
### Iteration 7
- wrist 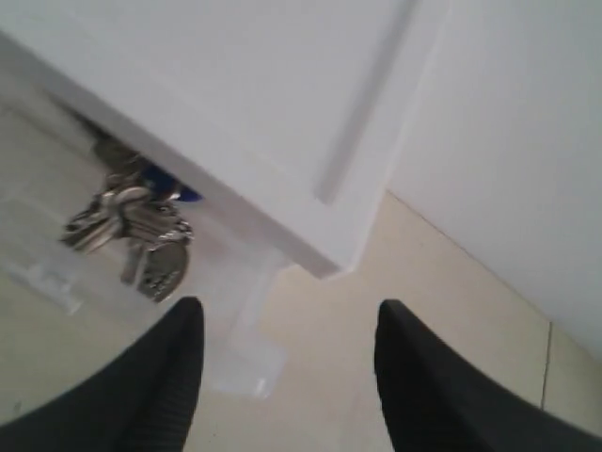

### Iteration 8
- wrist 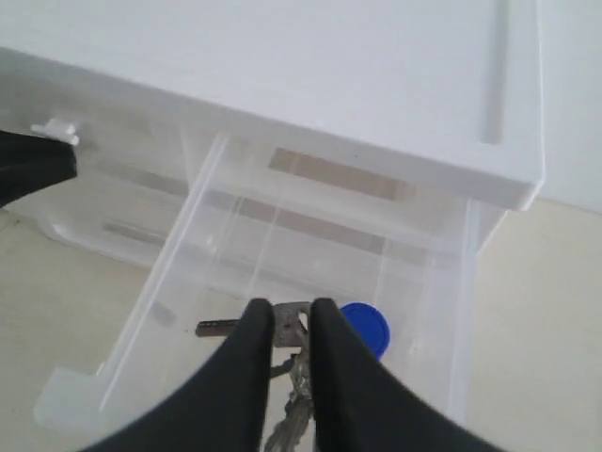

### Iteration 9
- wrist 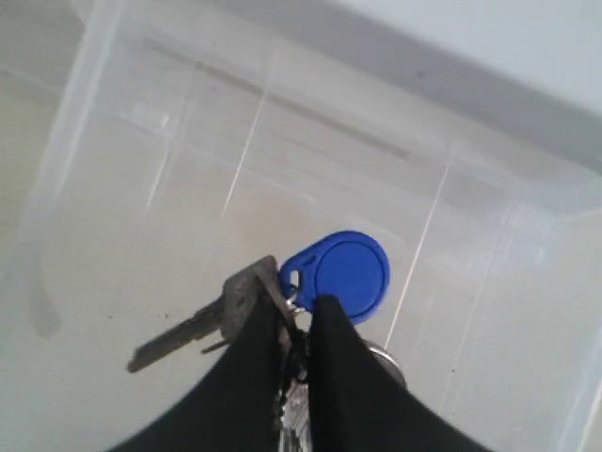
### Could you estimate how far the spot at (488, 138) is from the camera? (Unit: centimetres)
Looks like 33.1 cm.

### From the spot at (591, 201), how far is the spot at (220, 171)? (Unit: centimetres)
It comes to 25.8 cm.

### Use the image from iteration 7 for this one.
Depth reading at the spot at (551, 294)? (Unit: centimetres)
I'd say 57.1 cm.

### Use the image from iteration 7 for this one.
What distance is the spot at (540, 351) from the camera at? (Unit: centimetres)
Roughly 57.5 cm from the viewpoint.

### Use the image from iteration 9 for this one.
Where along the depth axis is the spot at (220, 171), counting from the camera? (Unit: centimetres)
It's roughly 31.7 cm from the lens.

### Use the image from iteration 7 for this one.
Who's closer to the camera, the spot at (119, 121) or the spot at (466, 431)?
That would be the spot at (466, 431).

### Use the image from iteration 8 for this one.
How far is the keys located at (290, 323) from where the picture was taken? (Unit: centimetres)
About 24.4 cm.

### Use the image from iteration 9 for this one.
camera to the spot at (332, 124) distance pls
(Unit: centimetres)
About 32.7 cm from the camera.

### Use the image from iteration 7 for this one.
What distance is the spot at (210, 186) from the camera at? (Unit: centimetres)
The spot at (210, 186) sits about 17.1 cm away.

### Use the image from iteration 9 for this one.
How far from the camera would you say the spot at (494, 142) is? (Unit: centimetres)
About 33.0 cm from the camera.

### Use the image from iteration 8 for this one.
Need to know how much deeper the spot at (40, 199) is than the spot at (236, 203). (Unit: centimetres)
Around 6.0 cm, I think.

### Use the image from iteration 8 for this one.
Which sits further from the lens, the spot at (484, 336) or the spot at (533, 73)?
The spot at (484, 336) is further.

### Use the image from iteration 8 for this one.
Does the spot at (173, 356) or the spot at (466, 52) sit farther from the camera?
The spot at (173, 356), it's more distant.

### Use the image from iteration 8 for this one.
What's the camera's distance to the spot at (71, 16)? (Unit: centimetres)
About 26.8 cm.

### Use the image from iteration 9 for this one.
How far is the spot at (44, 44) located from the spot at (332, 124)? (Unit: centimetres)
I get 20.7 cm.

